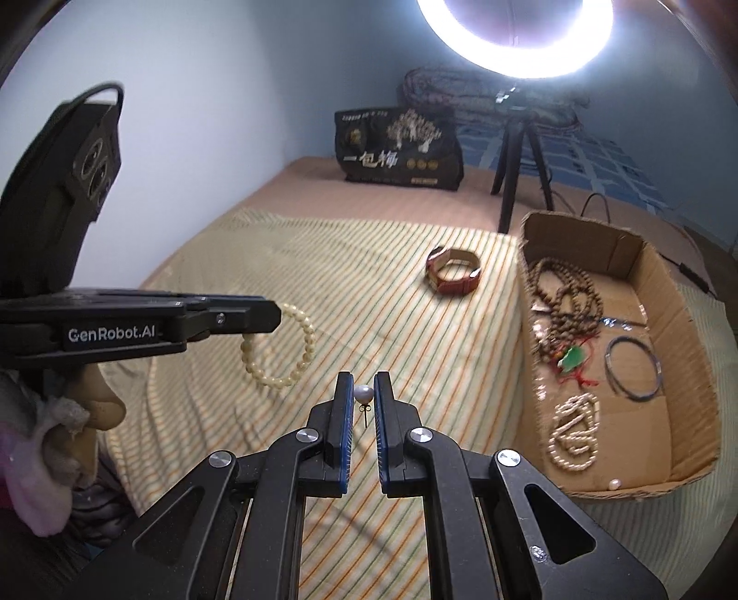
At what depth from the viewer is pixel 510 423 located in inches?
6.63

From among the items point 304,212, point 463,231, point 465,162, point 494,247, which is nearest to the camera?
point 494,247

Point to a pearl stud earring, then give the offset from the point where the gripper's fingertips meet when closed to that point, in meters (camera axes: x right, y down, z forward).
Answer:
(363, 394), offset (-0.001, -0.001, -0.019)

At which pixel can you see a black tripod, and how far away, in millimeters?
(518, 157), 285 millimeters

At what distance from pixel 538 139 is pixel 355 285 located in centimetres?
31.7

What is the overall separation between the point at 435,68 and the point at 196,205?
965 mm

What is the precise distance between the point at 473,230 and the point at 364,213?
16.8cm

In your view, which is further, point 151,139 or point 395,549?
point 151,139

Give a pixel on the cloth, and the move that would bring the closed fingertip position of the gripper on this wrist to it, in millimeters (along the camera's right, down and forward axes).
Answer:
(369,323), offset (4, -21, 129)

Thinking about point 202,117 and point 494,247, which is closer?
point 494,247

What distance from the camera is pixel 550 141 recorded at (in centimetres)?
68.3

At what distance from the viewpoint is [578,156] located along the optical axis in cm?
57.7

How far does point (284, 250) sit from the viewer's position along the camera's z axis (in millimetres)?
376

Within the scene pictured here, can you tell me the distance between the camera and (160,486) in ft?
0.55

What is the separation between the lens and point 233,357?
26.1cm

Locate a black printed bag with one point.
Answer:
[400,148]

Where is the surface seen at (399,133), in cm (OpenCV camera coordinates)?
(6.1, -29.1, 41.0)

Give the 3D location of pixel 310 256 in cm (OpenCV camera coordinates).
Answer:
(-6.7, -6.4, 35.5)

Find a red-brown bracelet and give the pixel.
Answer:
(454, 272)

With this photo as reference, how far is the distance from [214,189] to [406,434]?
2.005 ft

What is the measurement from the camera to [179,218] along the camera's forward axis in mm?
459

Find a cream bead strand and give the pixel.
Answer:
(576,431)

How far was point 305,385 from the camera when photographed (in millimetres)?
224
